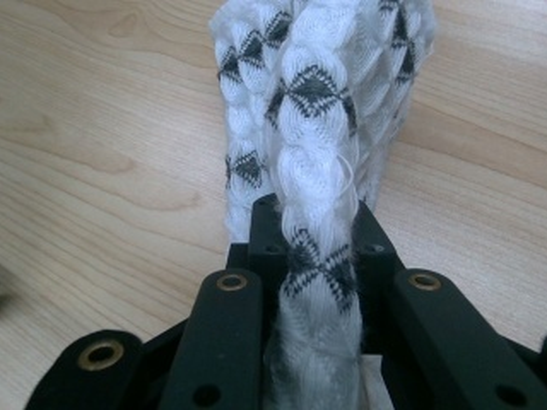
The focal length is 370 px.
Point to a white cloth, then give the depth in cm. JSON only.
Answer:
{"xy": [317, 110], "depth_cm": 7.3}

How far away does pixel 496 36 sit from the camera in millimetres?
141

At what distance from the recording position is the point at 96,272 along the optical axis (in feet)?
0.46

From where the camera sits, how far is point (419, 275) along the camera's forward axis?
0.07 meters

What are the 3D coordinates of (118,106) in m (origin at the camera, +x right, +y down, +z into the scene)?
(-0.067, -0.043, 0.162)

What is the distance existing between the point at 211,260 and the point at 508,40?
5.51 inches

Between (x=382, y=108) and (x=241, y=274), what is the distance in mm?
49

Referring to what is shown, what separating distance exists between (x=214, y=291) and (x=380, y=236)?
39mm

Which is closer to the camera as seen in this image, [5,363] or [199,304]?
[199,304]

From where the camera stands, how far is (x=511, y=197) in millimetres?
124

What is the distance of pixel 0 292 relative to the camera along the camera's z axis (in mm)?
146

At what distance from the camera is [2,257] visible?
15.0cm

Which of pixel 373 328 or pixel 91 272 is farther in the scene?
pixel 91 272

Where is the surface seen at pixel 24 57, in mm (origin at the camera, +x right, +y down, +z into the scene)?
(-121, -72, 180)

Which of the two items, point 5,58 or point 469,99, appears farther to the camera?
point 5,58

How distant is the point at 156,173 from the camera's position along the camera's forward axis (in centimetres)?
14.9

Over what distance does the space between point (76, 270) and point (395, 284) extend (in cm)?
12.3

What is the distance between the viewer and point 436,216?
0.414 feet
